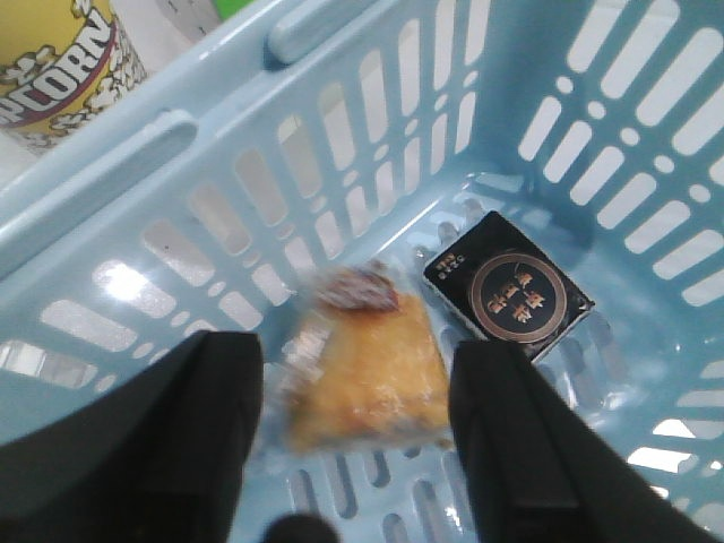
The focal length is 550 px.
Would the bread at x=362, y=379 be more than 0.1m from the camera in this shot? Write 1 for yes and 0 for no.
1
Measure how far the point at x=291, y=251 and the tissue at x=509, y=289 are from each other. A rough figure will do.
Roughly 0.12m in a straight line.
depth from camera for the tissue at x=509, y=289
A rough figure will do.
Somewhere near 0.29m.
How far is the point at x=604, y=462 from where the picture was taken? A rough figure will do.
Around 0.08m.
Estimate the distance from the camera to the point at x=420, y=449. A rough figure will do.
0.29m or so.
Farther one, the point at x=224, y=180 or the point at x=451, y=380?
The point at x=224, y=180.
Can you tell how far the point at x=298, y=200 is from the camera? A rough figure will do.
Close to 0.23m.
